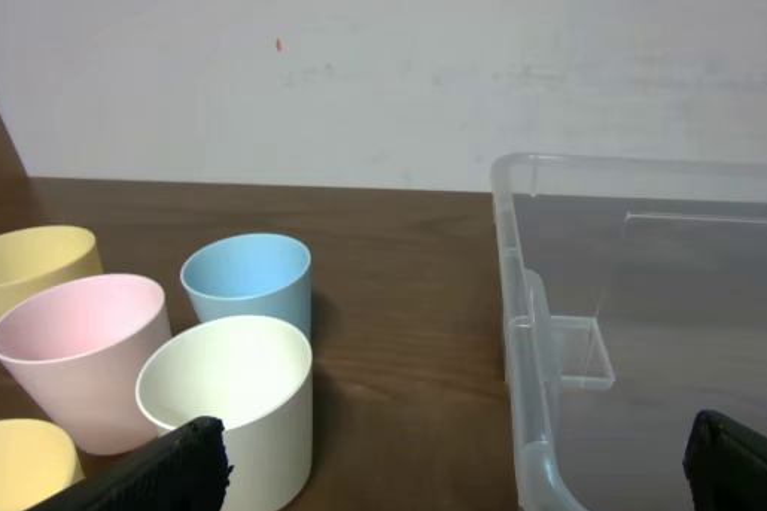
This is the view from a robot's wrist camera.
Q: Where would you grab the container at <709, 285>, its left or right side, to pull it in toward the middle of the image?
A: left
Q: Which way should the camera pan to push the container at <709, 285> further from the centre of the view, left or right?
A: left
